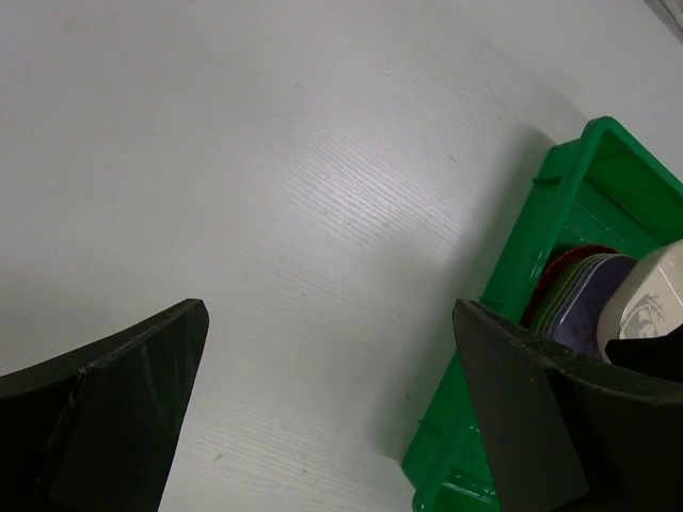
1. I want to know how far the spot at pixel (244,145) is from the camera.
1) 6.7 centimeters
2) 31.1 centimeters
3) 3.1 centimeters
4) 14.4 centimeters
2
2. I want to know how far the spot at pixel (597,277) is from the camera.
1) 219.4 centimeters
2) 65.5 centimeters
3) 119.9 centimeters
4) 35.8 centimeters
4
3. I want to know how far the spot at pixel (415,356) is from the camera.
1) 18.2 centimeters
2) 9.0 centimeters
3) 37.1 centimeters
3
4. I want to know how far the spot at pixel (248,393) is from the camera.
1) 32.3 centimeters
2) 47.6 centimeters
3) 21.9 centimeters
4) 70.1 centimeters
1
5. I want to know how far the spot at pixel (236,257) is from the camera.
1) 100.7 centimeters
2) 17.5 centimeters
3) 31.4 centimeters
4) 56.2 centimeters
3
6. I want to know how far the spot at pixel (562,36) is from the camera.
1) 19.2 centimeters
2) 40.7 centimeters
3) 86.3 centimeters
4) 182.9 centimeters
2
